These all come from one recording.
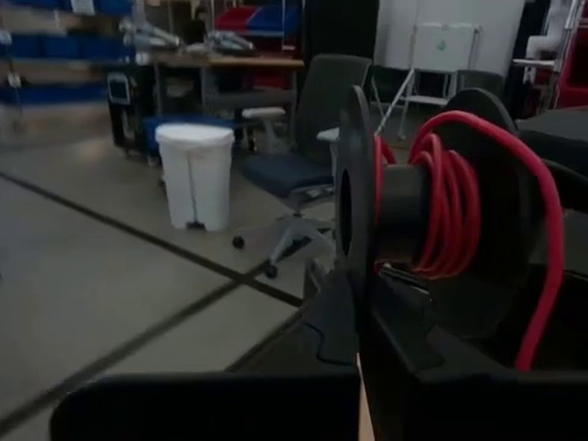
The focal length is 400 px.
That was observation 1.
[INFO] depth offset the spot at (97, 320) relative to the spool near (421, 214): 162 cm
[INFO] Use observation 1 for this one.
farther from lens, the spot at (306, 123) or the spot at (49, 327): The spot at (306, 123)
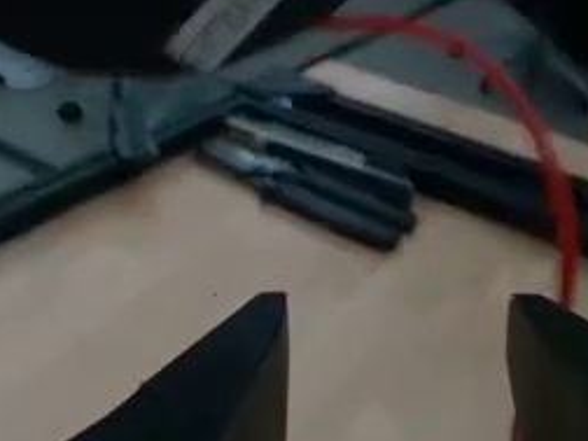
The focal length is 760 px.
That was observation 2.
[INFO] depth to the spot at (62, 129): 219 cm
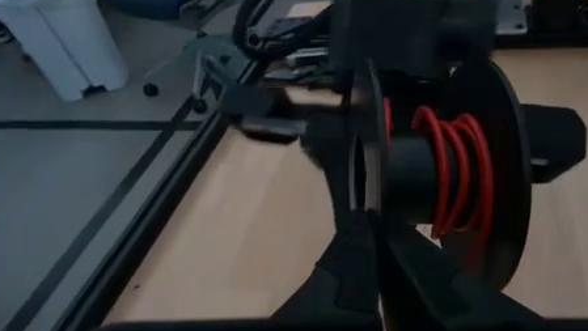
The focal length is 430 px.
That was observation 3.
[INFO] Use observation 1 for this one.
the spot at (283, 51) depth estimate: 470 cm
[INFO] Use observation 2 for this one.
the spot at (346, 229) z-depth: 46 cm
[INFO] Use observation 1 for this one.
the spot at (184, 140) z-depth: 232 cm
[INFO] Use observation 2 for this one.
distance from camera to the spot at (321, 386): 35 cm
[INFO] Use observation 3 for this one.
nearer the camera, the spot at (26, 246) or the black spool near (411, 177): The black spool near (411, 177)
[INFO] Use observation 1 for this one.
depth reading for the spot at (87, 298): 188 cm
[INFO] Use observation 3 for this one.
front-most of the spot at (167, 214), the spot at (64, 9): The spot at (167, 214)
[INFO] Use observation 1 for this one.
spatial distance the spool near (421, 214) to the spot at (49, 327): 193 cm
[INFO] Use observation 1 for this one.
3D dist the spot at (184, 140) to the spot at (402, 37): 339 cm
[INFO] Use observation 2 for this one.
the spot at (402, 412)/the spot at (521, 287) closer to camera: The spot at (402, 412)
